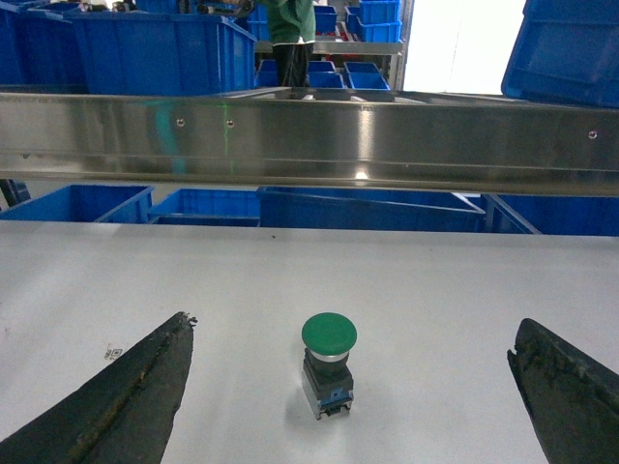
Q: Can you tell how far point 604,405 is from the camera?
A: 7.0 centimetres
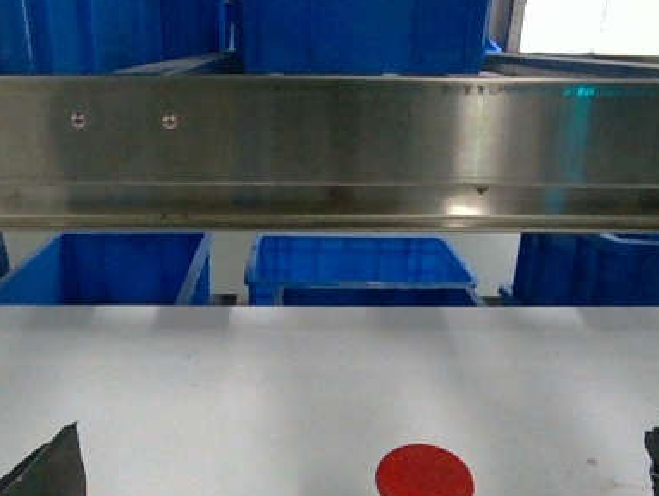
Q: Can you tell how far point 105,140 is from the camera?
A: 43.4 centimetres
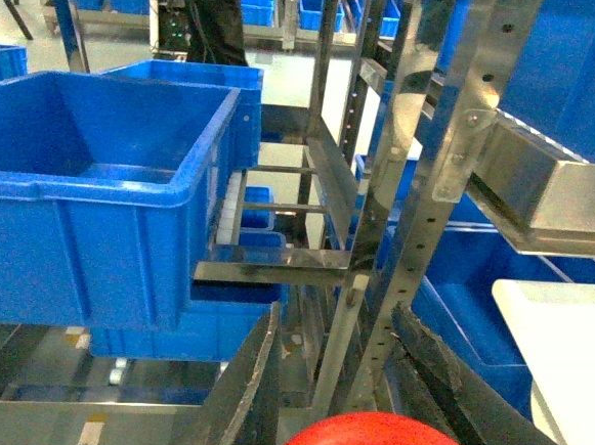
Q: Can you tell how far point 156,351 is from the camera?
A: 88.5 centimetres
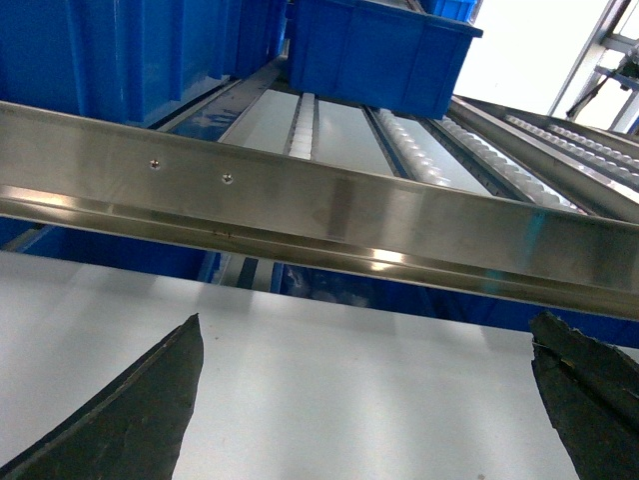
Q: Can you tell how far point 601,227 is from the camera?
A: 35.2 centimetres
